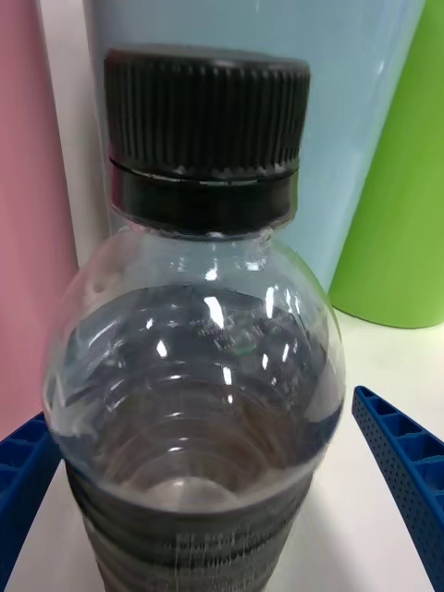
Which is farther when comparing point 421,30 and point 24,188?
point 421,30

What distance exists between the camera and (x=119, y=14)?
137 millimetres

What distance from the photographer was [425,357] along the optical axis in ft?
0.909

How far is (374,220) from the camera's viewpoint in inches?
10.33

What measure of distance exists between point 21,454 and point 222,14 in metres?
0.162

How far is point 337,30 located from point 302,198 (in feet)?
0.210

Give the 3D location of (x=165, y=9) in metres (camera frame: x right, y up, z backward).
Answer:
(-0.020, 0.102, -0.127)

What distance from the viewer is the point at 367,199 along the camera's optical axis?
258 millimetres

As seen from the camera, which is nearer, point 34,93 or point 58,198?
point 34,93

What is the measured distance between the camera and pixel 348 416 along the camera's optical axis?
0.227 meters

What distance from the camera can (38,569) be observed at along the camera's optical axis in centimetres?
15.1

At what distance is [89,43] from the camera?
0.163m

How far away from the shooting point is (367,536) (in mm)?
170

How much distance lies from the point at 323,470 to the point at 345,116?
0.580 ft

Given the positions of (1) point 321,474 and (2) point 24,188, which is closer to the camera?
(2) point 24,188

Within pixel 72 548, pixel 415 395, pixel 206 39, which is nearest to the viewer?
pixel 206 39

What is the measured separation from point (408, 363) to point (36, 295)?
0.253 m

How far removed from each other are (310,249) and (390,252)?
0.110 meters

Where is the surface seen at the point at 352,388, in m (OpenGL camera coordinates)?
(0.090, -0.061, -0.246)

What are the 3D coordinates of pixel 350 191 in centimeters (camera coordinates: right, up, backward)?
(6.7, 5.5, -18.7)

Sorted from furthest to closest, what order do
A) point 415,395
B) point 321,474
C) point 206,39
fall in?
point 415,395, point 321,474, point 206,39

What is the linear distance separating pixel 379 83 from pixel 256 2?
0.215 ft

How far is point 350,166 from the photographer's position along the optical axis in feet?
0.572
